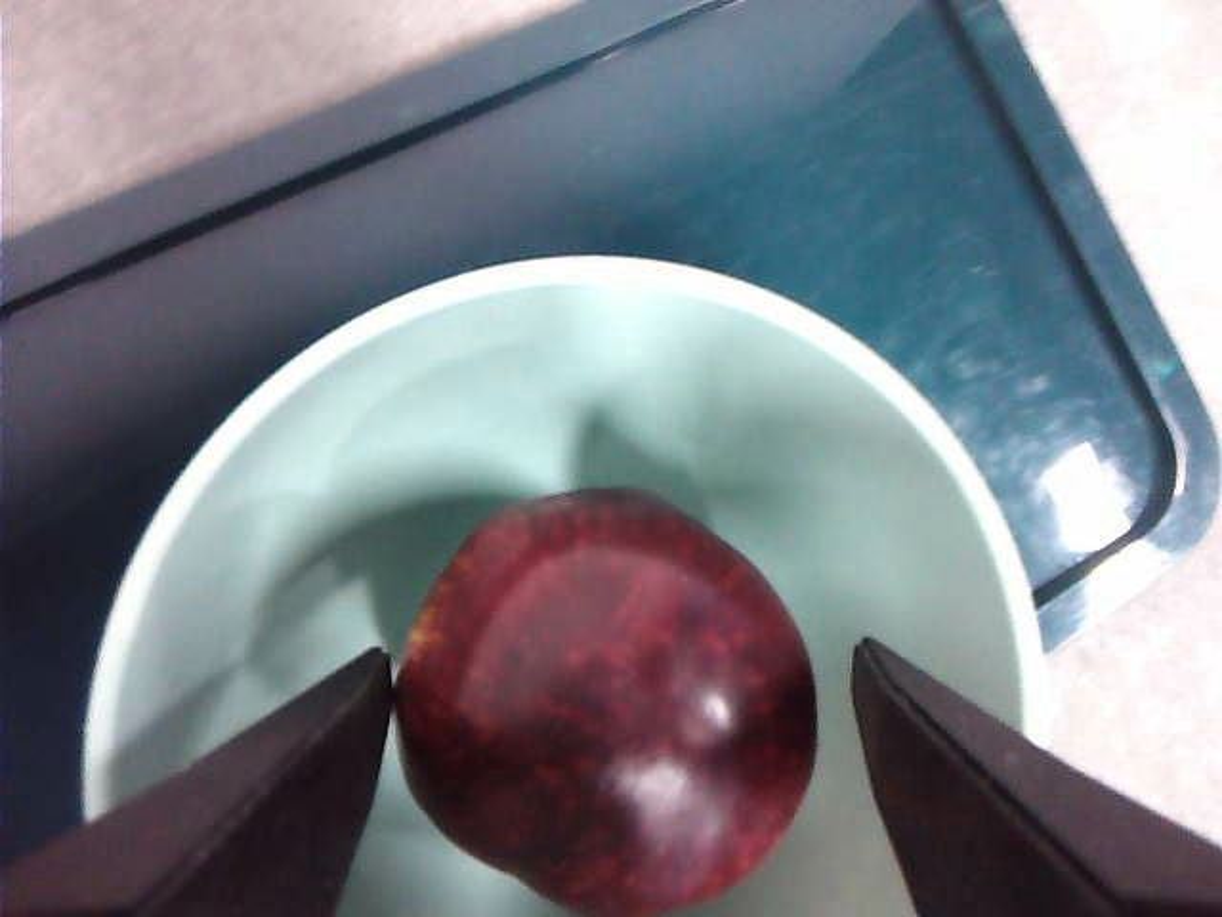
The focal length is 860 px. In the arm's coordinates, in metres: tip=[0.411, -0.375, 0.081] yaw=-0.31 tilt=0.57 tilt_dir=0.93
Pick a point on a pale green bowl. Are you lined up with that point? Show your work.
Pale green bowl: pixel (506, 383)
Where the gripper would land: (632, 668)
Offset right in the picture: about -0.018 m
Offset up in the picture: about 0.044 m
Picture right, in the arm's axes = (cos(yaw), sin(yaw)) = (cos(-0.31), sin(-0.31)) = (0.952, -0.305)
Picture up, in the arm's axes = (-sin(yaw), cos(yaw)) = (0.305, 0.952)
Move = offset right * picture right + offset up * picture up = -0.018 * (0.952, -0.305) + 0.044 * (0.305, 0.952) = (-0.004, 0.047) m
Goal = tip + move = (0.411, -0.375) + (-0.004, 0.047) = (0.407, -0.328) m
Distance to move = sqrt((-0.004)^2 + 0.047^2) = 0.047 m
Lined up (within 0.02 m)? 0.047 >= 0.02, so no
